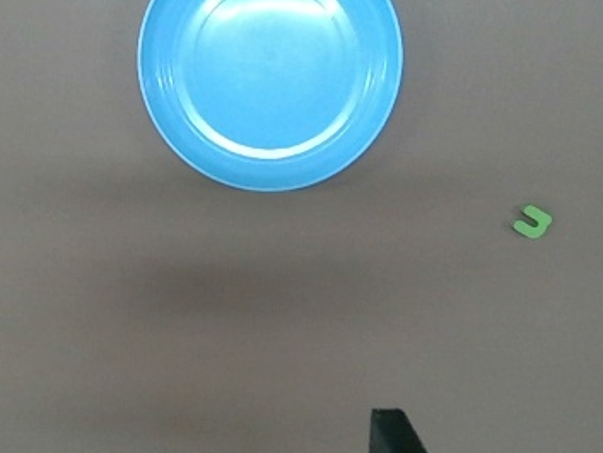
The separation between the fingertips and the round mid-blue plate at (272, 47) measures 0.384 m.
